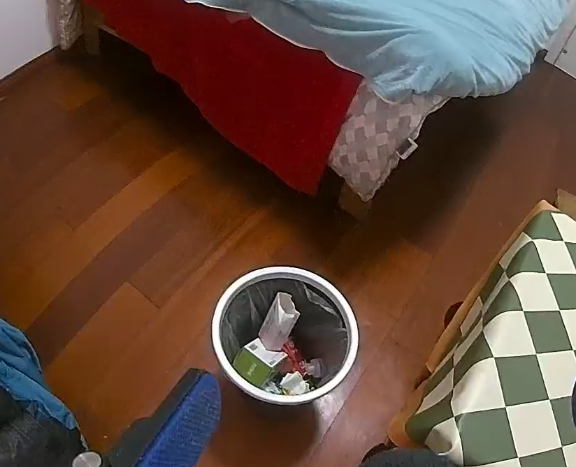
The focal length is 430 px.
Along the viewing direction, how far away is point (51, 327) (m)? No need to be exact. 0.94
For point (77, 90) and point (189, 226), which is farther from the camera? point (77, 90)
depth of point (116, 105)
Report lengths in m. No need to be exact. 1.45
Point (328, 42) — depth (m)? No need to be exact. 0.86
